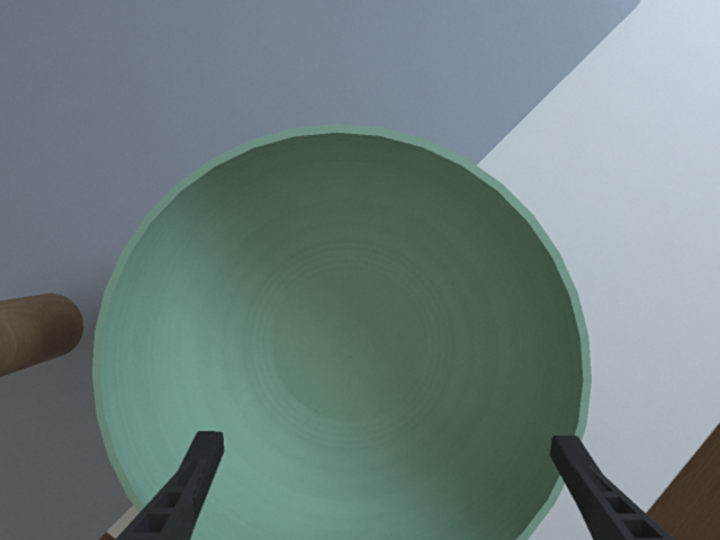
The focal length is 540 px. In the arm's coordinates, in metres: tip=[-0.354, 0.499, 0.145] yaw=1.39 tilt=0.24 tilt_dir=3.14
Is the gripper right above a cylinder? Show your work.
Cylinder: at (37, 330)
Spot straight below the gripper: (385, 377)
Offset right in the image ≈ -0.150 m
Offset up in the image ≈ 0.024 m
Image right, in the arm's axes = (cos(yaw), sin(yaw)) = (cos(1.39), sin(1.39)) = (0.180, 0.984)
Image up, in the arm's axes = (-sin(yaw), cos(yaw)) = (-0.984, 0.180)
Move = offset right × image right + offset up × image up = -0.150 × (0.180, 0.984) + 0.024 × (-0.984, 0.180) = (-0.051, -0.143) m
New position = tip + move = (-0.354, 0.499) + (-0.051, -0.143) = (-0.405, 0.356) m
Length of the move = √((-0.051)² + (-0.143)²) = 0.152 m
Lined up (within 0.02 m)? 0.152 ≥ 0.02, so no
